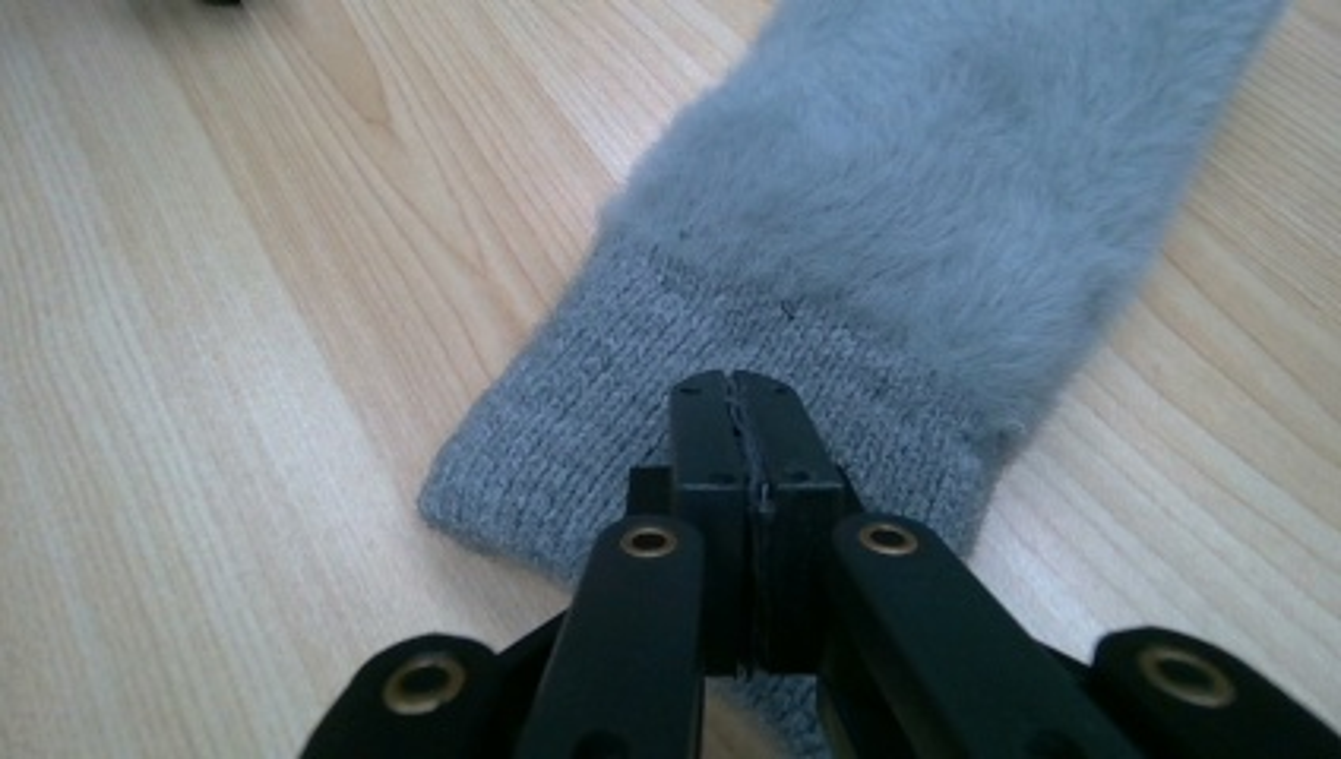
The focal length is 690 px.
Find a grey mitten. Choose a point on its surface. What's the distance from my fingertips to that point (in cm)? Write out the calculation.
Where the fingertips would meet: pixel (723, 419), depth ≈ 11.2 cm
Grey mitten: pixel (880, 226), depth ≈ 14.8 cm
Forward = object depth - fingertip depth = 14.8 - 11.2 = 3.6 cm
Right of the fingertips ≈ 3.7 cm
Down from the fingertips ≈ -3.9 cm
Distance = √(forward² + right² + down²) = √(3.6² + 3.7² + (-3.9)²) = 6.5 cm
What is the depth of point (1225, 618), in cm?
12.3
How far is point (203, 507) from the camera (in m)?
0.13
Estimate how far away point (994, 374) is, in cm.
12.1
